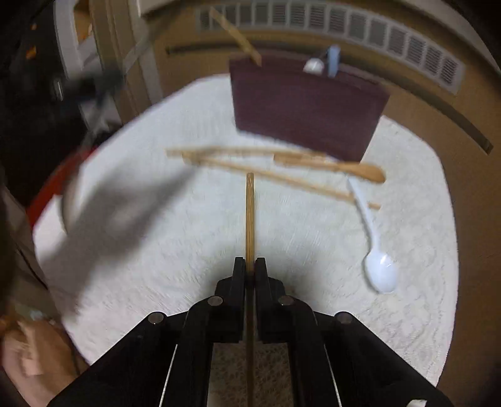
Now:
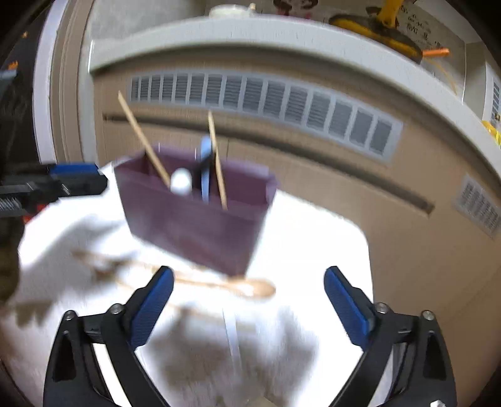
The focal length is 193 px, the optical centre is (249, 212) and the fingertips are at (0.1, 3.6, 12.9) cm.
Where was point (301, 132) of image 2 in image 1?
[383, 56]
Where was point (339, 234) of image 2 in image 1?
[420, 149]
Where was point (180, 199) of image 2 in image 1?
[312, 78]
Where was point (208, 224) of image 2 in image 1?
[335, 102]
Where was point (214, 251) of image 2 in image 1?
[337, 132]
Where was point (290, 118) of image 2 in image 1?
[372, 43]
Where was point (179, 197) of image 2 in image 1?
[312, 76]
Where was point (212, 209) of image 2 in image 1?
[344, 85]
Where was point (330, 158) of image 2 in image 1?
[408, 81]
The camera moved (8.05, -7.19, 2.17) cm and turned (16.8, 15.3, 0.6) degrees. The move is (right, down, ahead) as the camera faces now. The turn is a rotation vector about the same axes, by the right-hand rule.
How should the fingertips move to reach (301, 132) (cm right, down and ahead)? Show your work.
Match in image 1: (383, 56)
Lens distortion: too large to triangulate
Depth ≈ 29.5 cm
Right of the camera ≈ 8.6 cm
Down from the camera ≈ -13.4 cm
Offset = (right, down, depth) - fingertips = (8.6, -13.4, 29.5) - (0.1, 3.6, 12.9) = (8.5, -17.0, 16.6) cm
Between the fingers? no
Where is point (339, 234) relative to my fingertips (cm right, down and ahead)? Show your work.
Match in image 1: (420, 149)
Lens distortion: too large to triangulate
Depth ≈ 31.0 cm
Right of the camera ≈ 15.7 cm
Down from the camera ≈ 3.7 cm
Offset = (right, down, depth) - fingertips = (15.7, 3.7, 31.0) - (0.1, 3.6, 12.9) = (15.6, 0.1, 18.1) cm
Between the fingers? no
